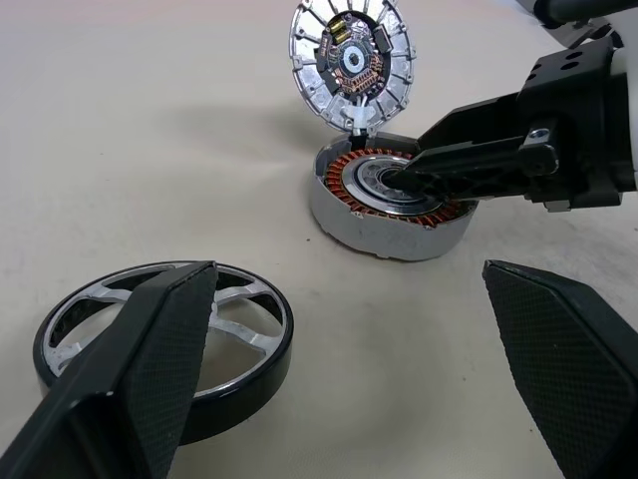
1. How far do you reckon pixel [200, 221] is from pixel [300, 302]?
(A) 10.5 centimeters (B) 20.7 centimeters (C) 7.5 centimeters (D) 14.7 centimeters
(C) 7.5 centimeters
2. What distance is pixel [165, 304] from the camera at?
(A) 7.1 centimeters (B) 12.5 centimeters
(A) 7.1 centimeters
3. Depth check: is pixel [191, 193] in front of pixel [274, 153] from the camera's point of view?
(A) Yes (B) No
(A) Yes
4. Estimate how far pixel [212, 219] lies from pixel [191, 193] in the physical scene.
(A) 5.3 centimeters (B) 2.6 centimeters (C) 1.3 centimeters (D) 0.6 centimeters
(B) 2.6 centimeters
5. How far back from the lens is pixel [212, 219]?
(A) 21.2 centimeters (B) 41.9 centimeters
(A) 21.2 centimeters
6. Of the two, pixel [237, 165] and pixel [300, 302], which one is farther back?
(A) pixel [300, 302] (B) pixel [237, 165]
(B) pixel [237, 165]
7. What's the 3D distance pixel [237, 165] to pixel [165, 304]?
(A) 9.0 centimeters (B) 13.2 centimeters (C) 19.5 centimeters
(C) 19.5 centimeters
